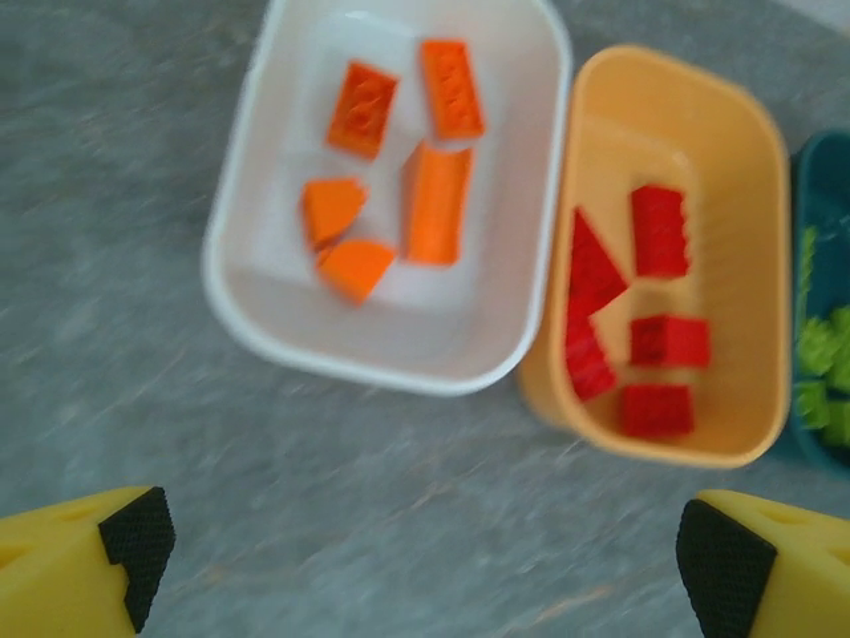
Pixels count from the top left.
which farther the white tub or the orange container at (654, 120) ... the orange container
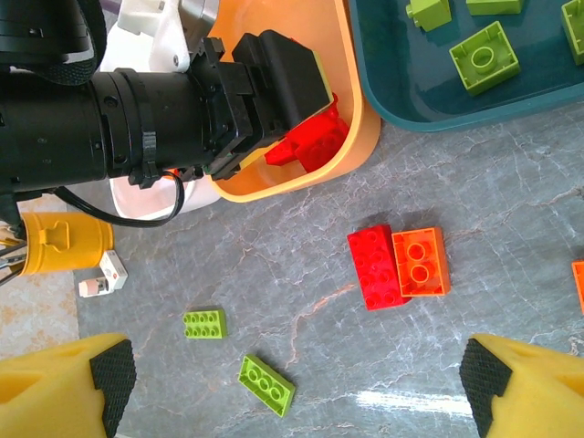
which farther the small green brick at (258, 378) or the orange brick at (421, 253) ... the small green brick
